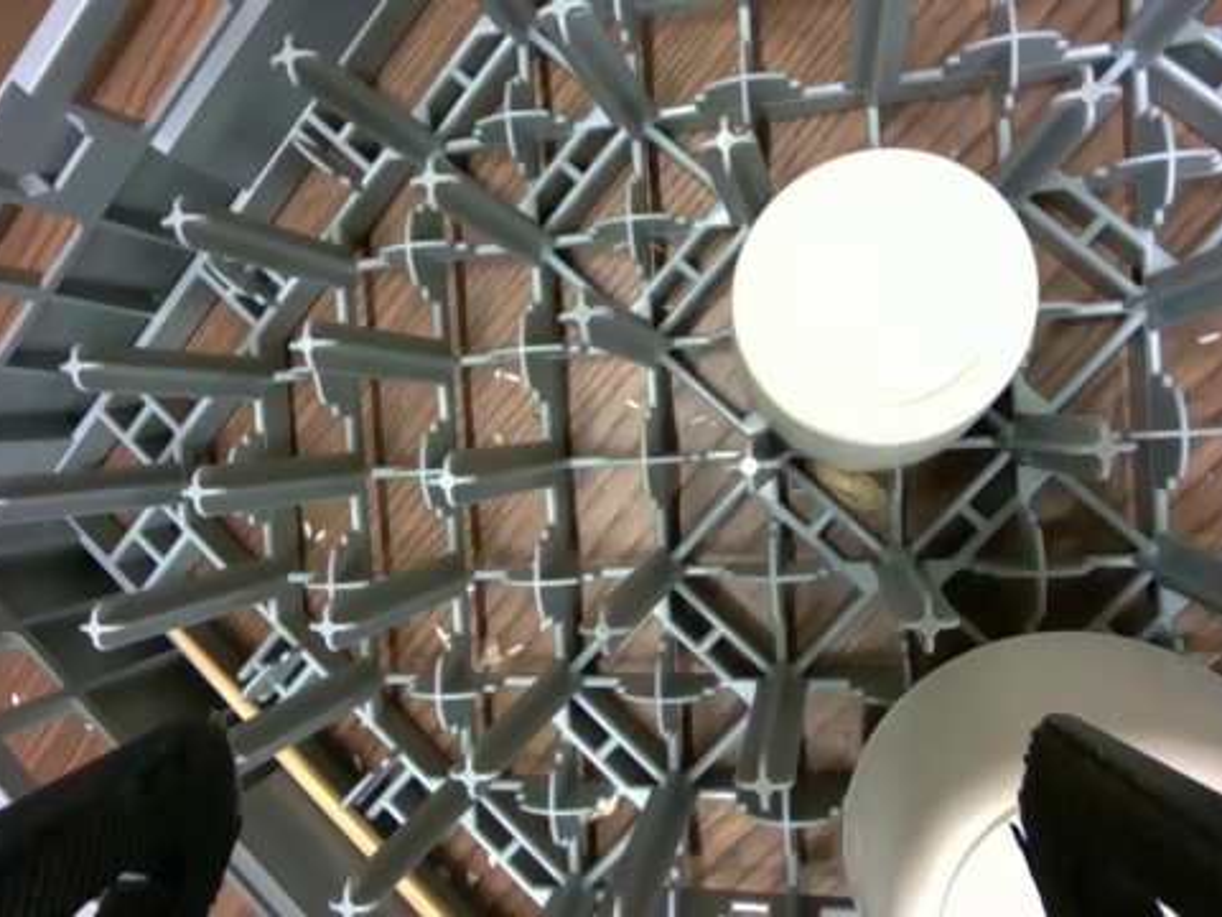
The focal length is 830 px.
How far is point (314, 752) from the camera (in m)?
0.31
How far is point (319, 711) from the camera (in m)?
0.26
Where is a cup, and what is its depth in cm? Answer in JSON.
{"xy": [884, 304], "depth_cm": 15.8}
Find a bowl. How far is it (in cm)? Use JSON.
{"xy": [1200, 722], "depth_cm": 17.4}
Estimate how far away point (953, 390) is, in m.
0.16
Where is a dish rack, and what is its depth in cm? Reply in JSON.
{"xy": [202, 383], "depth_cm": 27.0}
